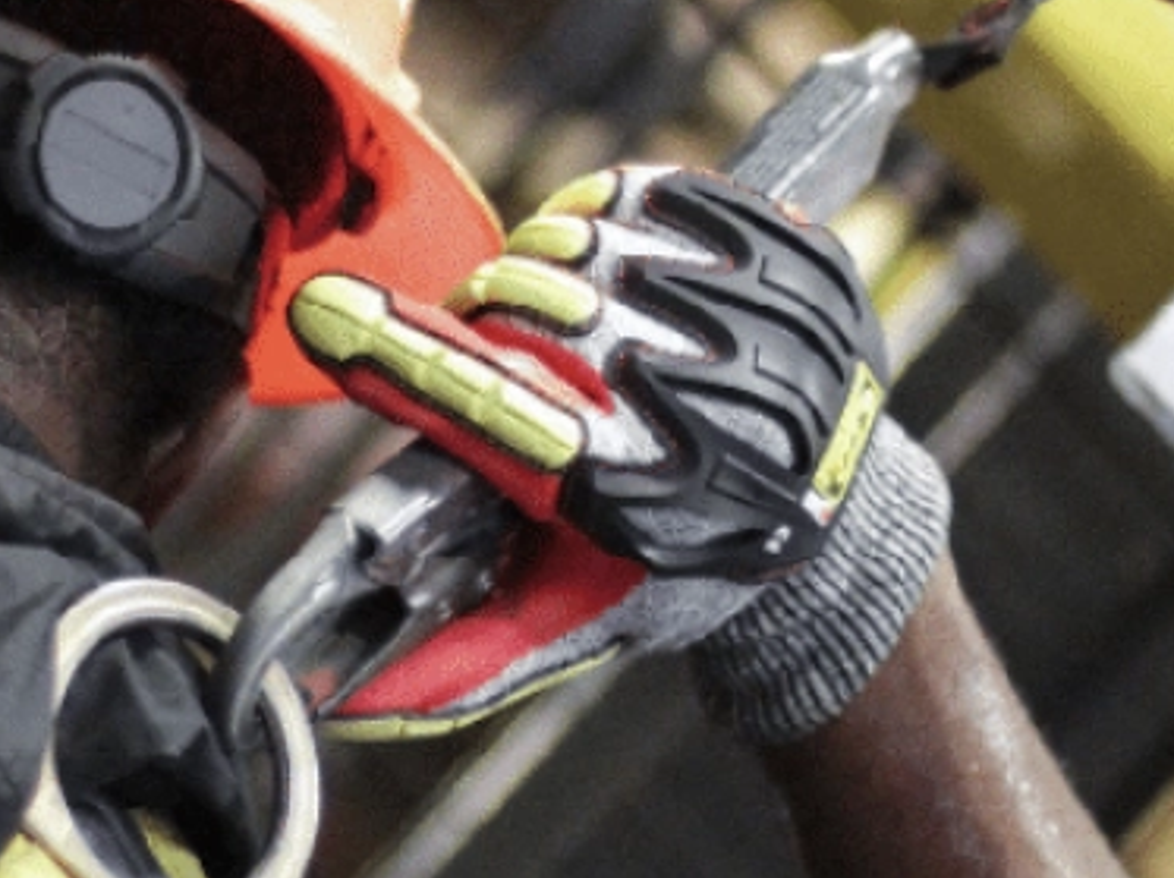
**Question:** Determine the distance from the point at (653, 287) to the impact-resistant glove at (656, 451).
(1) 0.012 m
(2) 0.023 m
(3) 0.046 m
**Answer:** 3

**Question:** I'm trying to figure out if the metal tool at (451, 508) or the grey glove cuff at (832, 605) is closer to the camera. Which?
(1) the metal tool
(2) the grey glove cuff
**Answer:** 1

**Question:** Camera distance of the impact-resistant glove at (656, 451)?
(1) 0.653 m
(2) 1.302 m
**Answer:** 1

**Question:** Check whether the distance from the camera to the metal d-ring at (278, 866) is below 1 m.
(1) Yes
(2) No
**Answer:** 1

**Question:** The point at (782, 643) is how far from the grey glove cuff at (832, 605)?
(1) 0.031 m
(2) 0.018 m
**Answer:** 2

